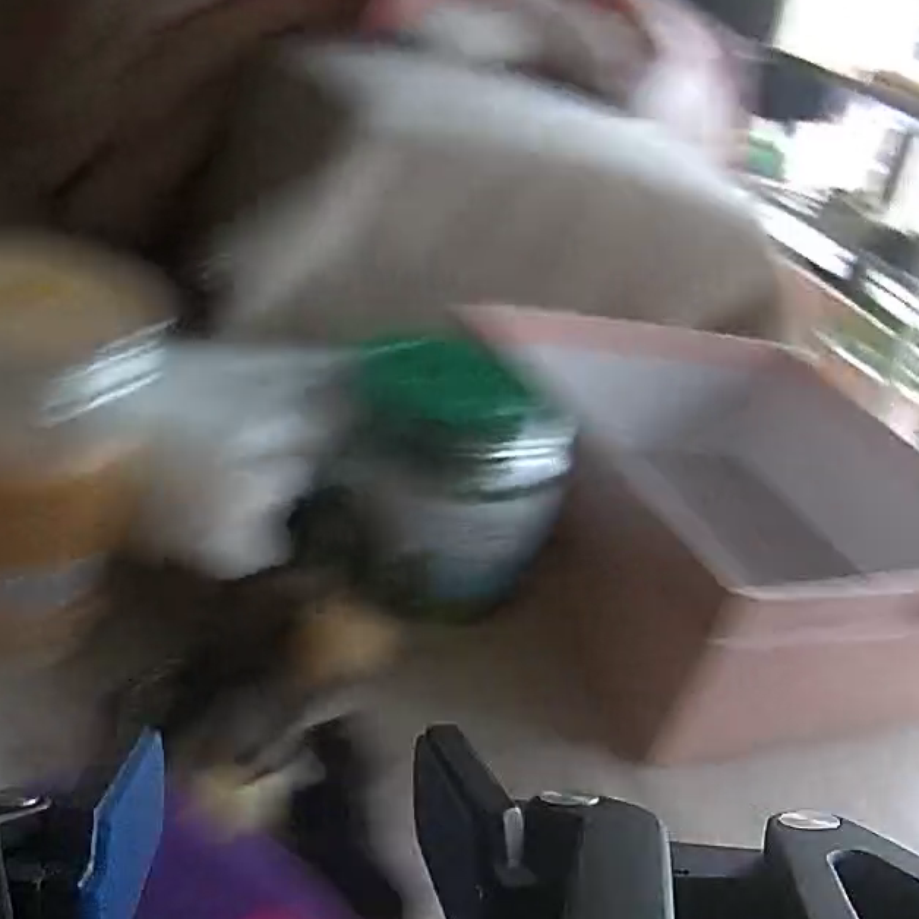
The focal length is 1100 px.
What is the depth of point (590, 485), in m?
0.351
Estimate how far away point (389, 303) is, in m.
0.513
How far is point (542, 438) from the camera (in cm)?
33.1
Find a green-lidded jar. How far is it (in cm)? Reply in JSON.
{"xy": [455, 467], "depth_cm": 32.0}
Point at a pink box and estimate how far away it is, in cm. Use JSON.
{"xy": [757, 627], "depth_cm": 30.5}
